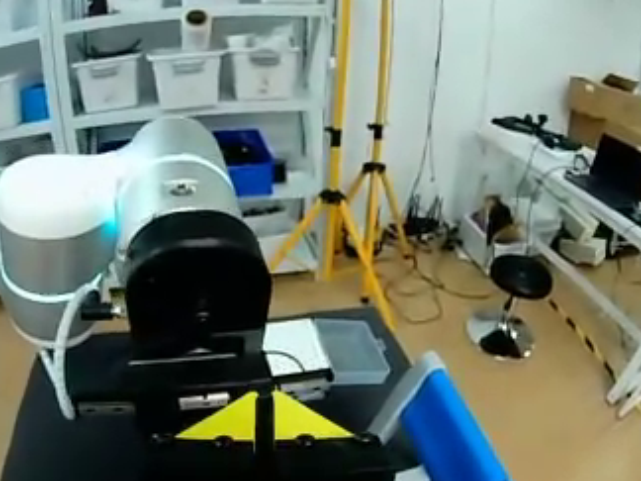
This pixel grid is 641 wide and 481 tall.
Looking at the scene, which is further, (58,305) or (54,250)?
(58,305)

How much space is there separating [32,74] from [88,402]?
2178 mm

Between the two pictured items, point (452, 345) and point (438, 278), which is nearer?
point (452, 345)

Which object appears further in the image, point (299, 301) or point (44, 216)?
point (299, 301)

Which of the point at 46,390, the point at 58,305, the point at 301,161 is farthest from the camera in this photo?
the point at 301,161

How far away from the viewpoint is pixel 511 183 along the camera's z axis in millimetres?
2865

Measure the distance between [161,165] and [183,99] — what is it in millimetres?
1427

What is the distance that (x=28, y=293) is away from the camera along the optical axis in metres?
0.281

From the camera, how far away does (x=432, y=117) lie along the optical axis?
8.204 ft

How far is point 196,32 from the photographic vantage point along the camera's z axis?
52.71 inches

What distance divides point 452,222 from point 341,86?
1.610 metres

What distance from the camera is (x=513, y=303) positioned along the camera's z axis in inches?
71.99

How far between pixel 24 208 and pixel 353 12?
86.75 inches

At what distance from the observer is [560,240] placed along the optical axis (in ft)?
8.540

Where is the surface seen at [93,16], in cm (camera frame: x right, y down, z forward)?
(-95.2, -99.0, 143.3)

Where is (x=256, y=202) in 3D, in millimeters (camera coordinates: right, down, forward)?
(-355, -210, 2295)

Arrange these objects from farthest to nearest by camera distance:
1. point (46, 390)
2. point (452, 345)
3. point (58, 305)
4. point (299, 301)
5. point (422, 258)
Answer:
point (422, 258)
point (299, 301)
point (452, 345)
point (46, 390)
point (58, 305)

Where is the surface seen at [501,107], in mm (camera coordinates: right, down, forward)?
(1278, -910, 2616)

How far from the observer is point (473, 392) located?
161.6 centimetres

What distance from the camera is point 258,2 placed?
1.625m

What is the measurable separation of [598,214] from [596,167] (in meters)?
0.366

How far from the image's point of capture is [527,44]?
7.980 feet

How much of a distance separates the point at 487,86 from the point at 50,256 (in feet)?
9.209
